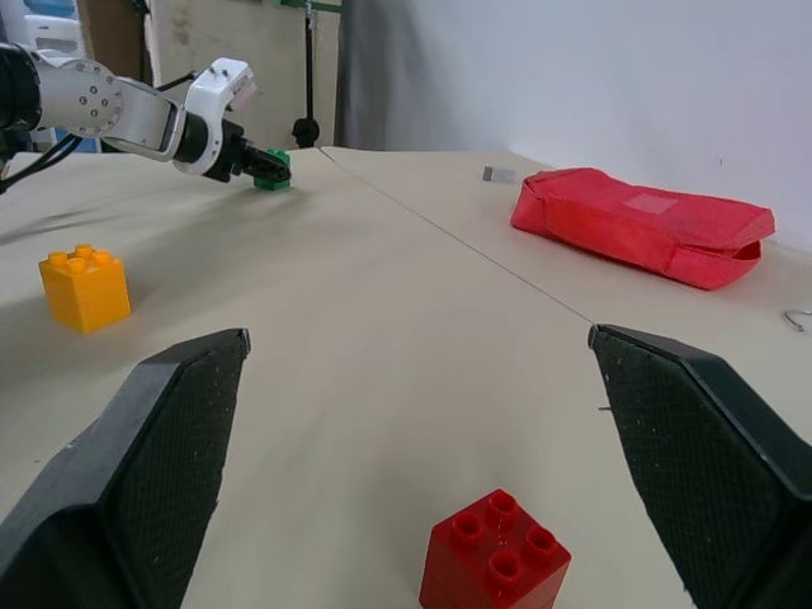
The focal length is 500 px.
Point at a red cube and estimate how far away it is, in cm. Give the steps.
Location: (491, 558)
Edges: (429, 549), (565, 549)
Apparent size = 565 - 429 = 136 px
True size ~ 4.2 cm
Distance from the camera = focal length * true size / apparent size = 500 * 4.2 / 136 = 15.4 cm
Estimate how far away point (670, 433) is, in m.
0.075
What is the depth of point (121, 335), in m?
0.307
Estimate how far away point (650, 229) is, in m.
0.469
